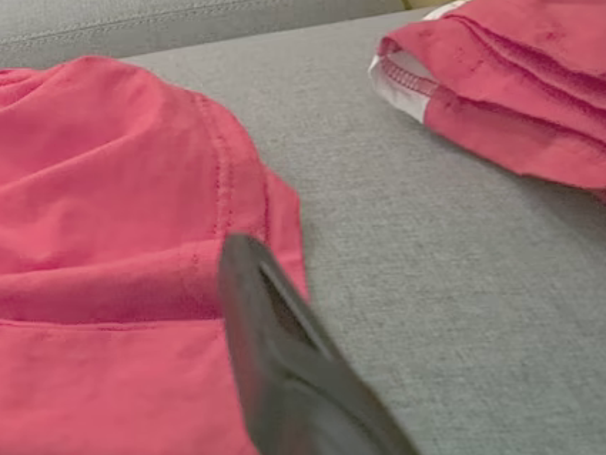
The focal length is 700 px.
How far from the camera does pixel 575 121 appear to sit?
25.6 cm

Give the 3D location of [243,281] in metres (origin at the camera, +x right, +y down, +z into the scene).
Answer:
(-0.008, 0.007, 0.097)

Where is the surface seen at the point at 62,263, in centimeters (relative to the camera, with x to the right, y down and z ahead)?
(-7.8, 1.2, 22.4)

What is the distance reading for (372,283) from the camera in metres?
0.237

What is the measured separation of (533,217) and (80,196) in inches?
5.96

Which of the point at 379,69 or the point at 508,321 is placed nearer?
the point at 508,321

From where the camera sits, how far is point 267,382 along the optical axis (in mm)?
85

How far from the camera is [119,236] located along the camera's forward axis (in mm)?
235

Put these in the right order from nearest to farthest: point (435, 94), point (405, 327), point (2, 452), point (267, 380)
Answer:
point (267, 380)
point (2, 452)
point (405, 327)
point (435, 94)

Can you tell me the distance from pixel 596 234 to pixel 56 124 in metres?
0.186

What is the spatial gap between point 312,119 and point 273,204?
0.083 metres

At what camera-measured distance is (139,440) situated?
0.181 meters

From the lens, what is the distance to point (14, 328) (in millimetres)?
203

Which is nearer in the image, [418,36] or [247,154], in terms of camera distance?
[247,154]

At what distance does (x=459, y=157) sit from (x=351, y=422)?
22.9 centimetres

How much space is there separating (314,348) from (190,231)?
0.154 m

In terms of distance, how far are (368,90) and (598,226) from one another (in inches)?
4.73

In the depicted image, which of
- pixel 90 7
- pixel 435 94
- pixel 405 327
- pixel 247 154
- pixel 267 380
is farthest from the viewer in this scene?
pixel 90 7

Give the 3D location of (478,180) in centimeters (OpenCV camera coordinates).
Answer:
(5.9, -1.7, 28.3)

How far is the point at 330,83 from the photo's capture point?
14.06 inches

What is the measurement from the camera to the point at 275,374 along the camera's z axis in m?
0.084

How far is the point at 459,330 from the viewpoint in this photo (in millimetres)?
224
